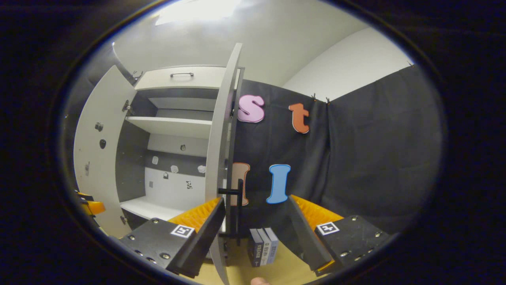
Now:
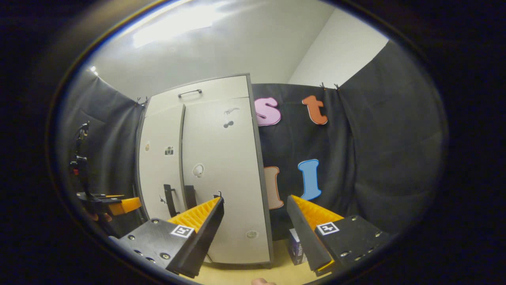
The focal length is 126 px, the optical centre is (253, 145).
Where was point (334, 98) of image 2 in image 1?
[321, 111]
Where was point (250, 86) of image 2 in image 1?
[241, 80]
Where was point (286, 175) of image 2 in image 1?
[256, 175]
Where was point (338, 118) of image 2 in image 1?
[320, 130]
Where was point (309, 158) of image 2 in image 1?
[282, 163]
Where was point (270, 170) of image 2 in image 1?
[240, 166]
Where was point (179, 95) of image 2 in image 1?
[171, 74]
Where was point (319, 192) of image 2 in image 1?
[285, 198]
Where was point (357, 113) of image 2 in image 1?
[340, 129]
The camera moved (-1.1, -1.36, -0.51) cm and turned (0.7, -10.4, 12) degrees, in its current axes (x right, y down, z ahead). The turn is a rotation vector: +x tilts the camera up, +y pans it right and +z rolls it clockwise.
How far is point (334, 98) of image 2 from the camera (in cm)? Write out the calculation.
Match in image 1: (321, 111)
Lens distortion: too large to triangulate
Depth ≈ 98.7 cm
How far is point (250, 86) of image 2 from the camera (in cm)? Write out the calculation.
Match in image 1: (241, 80)
Lens distortion: too large to triangulate
Depth ≈ 51.5 cm
